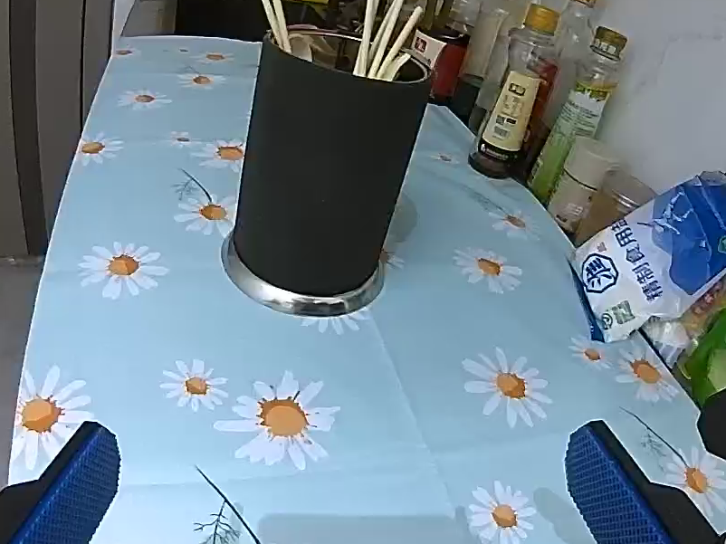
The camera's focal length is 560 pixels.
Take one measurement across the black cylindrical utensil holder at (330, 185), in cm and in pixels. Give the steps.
Actual span ≈ 19.6 cm
Edge pixels: (302, 315), (348, 33)
Span in pixels = sqrt((348 - 302)^2 + (315 - 33)^2) = 286 px
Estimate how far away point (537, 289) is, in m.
0.459
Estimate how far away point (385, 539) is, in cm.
25.6
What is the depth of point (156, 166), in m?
0.482
